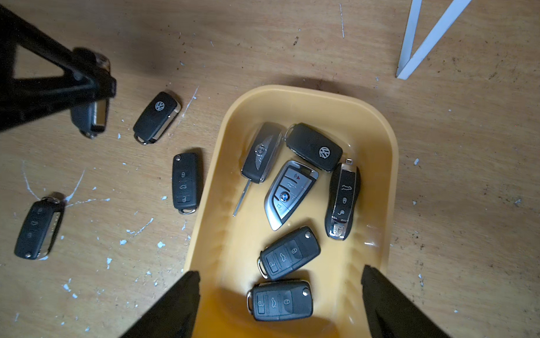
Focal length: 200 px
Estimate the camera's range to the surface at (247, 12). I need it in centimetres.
About 29.0 centimetres.
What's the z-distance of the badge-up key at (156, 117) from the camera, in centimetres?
The badge-up key at (156, 117) sits about 25.9 centimetres away.
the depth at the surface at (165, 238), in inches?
That's 9.7 inches.
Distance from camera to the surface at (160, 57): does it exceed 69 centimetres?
No
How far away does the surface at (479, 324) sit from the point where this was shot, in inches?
Approximately 7.6 inches.
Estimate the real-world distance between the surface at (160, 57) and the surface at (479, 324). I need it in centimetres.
About 49.2 centimetres apart.
